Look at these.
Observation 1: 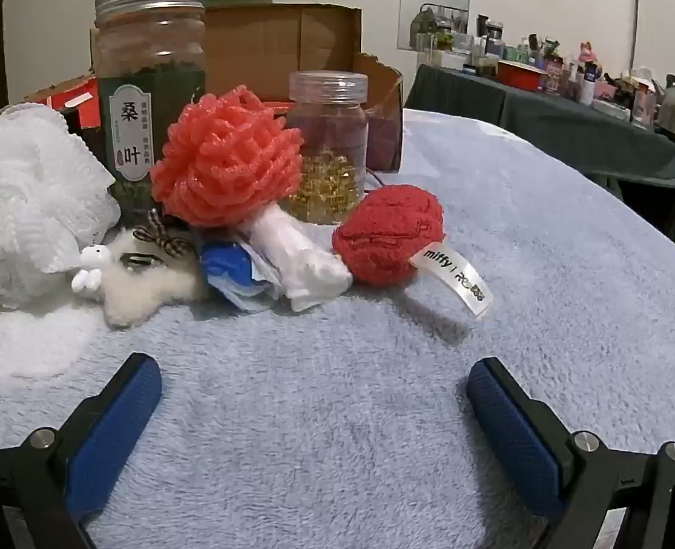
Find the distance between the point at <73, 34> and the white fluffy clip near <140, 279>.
65.0 inches
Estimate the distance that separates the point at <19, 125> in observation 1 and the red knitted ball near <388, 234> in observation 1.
6.6 inches
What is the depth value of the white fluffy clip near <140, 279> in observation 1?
5.1 inches
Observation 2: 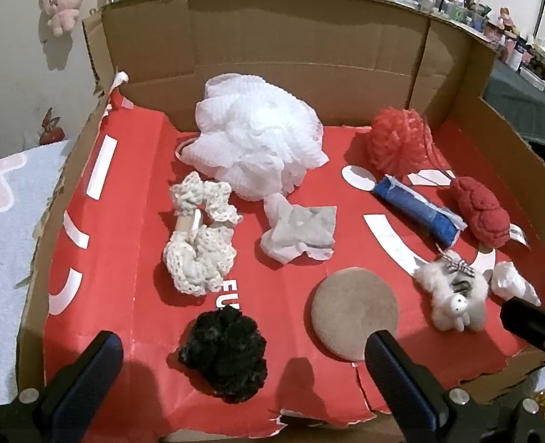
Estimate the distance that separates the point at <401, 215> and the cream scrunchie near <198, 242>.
6.2 inches
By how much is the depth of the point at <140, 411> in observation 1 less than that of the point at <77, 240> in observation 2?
2.0 inches
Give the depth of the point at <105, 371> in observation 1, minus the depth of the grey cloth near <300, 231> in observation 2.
-3.0 inches
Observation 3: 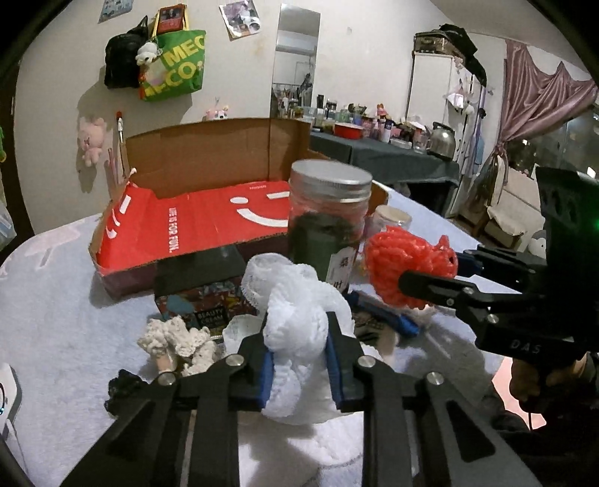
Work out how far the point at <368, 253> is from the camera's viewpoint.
6.8 inches
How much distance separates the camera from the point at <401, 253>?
5.9 inches
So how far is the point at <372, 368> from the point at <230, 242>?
9.4 inches
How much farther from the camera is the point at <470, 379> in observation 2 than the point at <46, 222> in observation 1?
1.0 inches
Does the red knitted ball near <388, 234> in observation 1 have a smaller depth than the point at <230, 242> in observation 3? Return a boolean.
true
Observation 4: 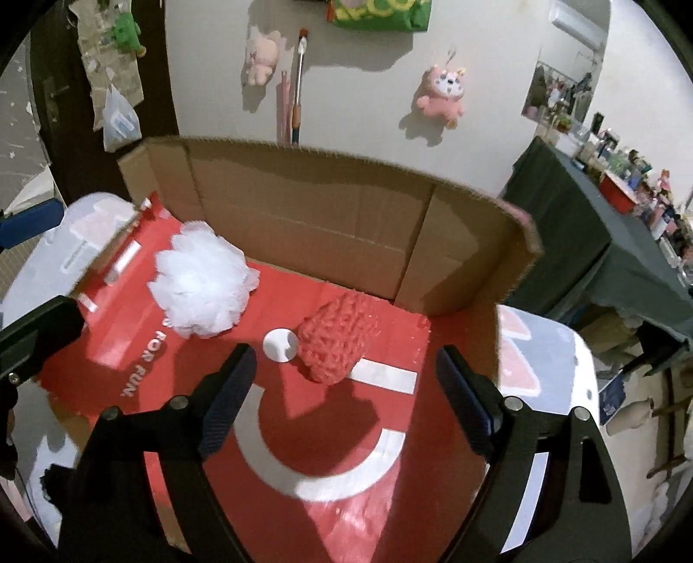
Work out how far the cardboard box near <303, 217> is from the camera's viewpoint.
8.5 inches
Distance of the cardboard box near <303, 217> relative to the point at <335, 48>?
40.1 inches
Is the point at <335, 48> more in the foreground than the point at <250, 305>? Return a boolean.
false
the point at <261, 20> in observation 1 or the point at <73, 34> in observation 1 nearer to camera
the point at <261, 20> in observation 1
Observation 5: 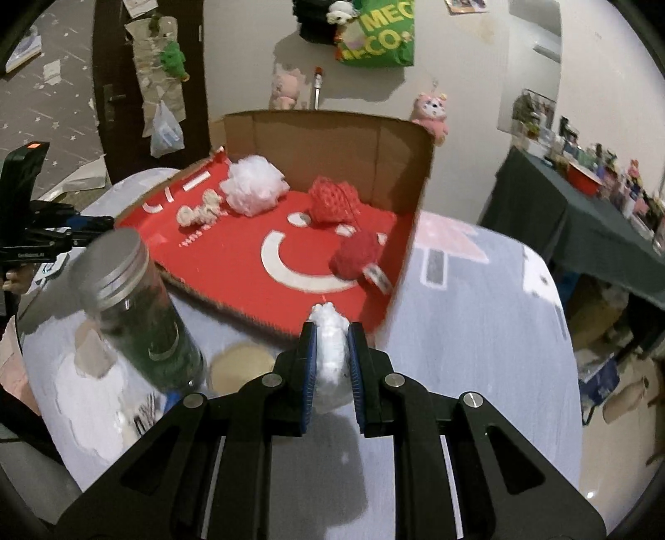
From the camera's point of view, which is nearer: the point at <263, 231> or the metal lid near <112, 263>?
the metal lid near <112, 263>
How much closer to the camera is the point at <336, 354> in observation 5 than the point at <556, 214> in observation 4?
20.2 inches
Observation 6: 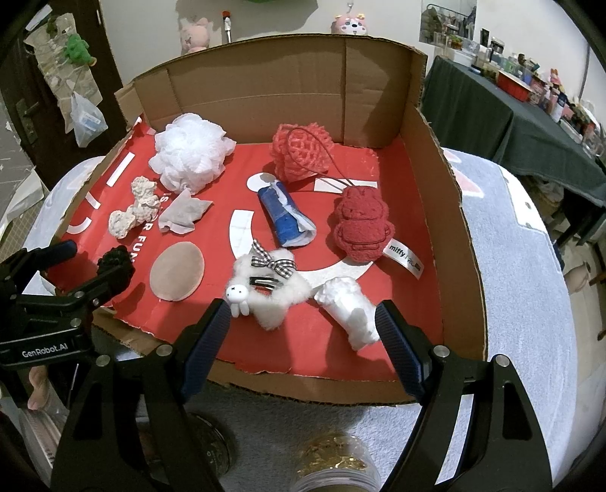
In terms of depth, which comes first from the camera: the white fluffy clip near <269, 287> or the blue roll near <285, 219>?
the white fluffy clip
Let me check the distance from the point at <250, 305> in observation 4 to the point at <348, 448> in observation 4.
6.2 inches
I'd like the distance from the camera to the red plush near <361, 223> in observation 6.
6.6 inches
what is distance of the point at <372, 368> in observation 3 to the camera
2.8 inches
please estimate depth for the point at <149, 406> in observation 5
5.5 inches
